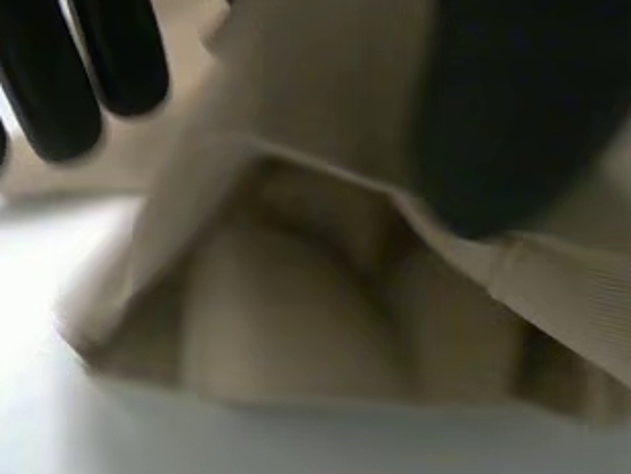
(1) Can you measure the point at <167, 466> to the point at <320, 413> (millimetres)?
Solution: 37 mm
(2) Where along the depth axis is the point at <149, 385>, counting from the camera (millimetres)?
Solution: 203 mm
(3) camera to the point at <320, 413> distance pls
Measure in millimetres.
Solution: 181 mm
